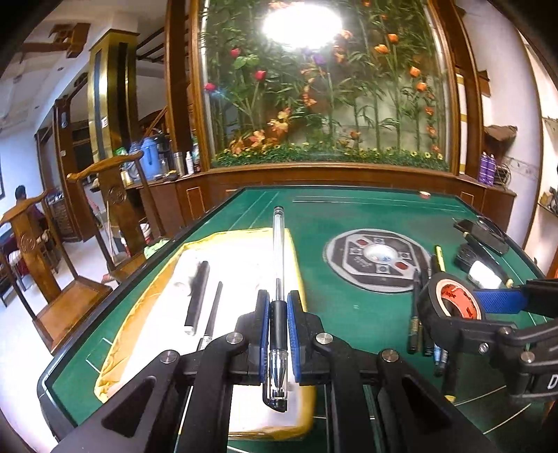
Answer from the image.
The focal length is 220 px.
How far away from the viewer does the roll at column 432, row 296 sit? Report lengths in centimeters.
10.4 centimeters

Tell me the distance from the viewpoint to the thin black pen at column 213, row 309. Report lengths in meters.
0.246 meters

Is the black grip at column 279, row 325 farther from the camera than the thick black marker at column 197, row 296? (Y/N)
N

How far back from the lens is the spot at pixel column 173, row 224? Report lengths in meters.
1.521 meters

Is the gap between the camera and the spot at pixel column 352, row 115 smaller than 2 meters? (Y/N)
Y

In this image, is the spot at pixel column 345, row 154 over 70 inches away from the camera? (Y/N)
N

